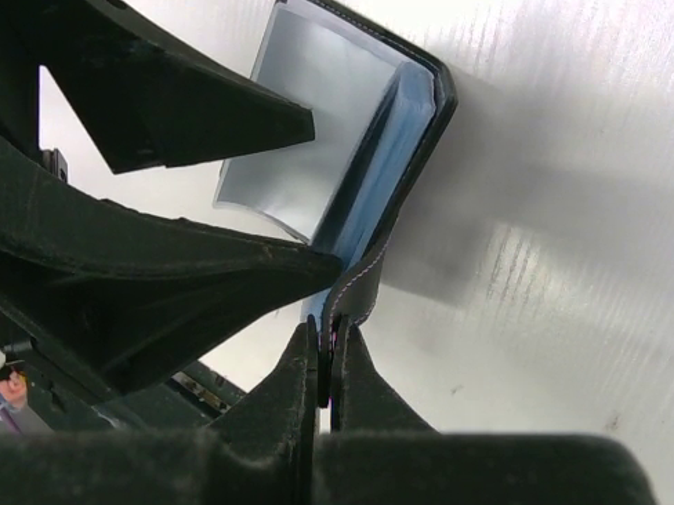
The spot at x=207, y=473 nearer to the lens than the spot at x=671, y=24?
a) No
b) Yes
b

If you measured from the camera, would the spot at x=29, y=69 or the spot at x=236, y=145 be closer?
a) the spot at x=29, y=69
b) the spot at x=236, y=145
a

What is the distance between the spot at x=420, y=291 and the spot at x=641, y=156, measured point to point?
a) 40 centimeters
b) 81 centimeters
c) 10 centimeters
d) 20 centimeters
c

